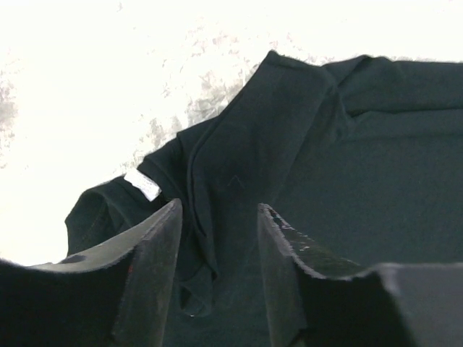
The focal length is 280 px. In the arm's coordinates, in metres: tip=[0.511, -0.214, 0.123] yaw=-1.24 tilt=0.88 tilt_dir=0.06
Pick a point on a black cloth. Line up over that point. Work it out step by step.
Black cloth: pixel (349, 144)
Where the gripper would land: (194, 193)
Error right in the image ≈ 0.163 m
Error up in the image ≈ 0.043 m
Image right, in the arm's axes = (cos(yaw), sin(yaw)) = (cos(-1.24), sin(-1.24)) = (0.325, -0.946)
Image up, in the arm's axes = (-sin(yaw), cos(yaw)) = (0.946, 0.325)
Move = error right * image right + error up * image up = 0.163 * (0.325, -0.946) + 0.043 * (0.946, 0.325) = (0.094, -0.140) m
Goal = tip + move = (0.511, -0.214) + (0.094, -0.140) = (0.605, -0.354) m
Length of the move = sqrt(0.094^2 + (-0.140)^2) = 0.169 m
Already lined up (within 0.02 m)? 0.169 >= 0.02, so no
